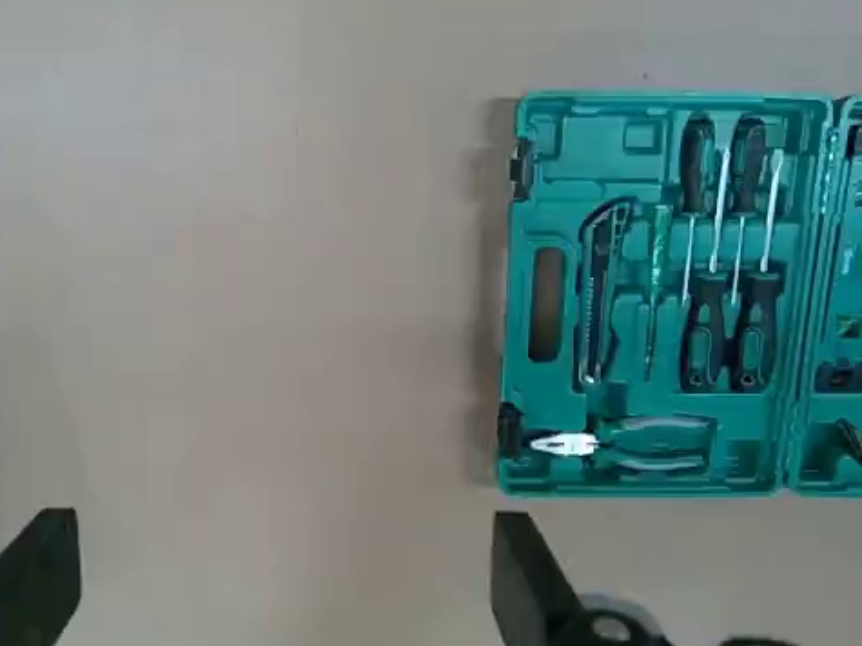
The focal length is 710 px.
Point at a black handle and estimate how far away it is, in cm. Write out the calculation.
Position in the image: (701, 352)
Opposite edges: (703, 274), (703, 391)
Size in pixels = 391 - 274 = 117 px
Real size ≈ 10.4 cm
Depth = focal length * real size / size in pixels = 710 * 10.4 / 117 = 63.1 cm
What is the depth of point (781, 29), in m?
0.581
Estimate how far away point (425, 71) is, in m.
0.594
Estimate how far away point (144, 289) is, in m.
0.636
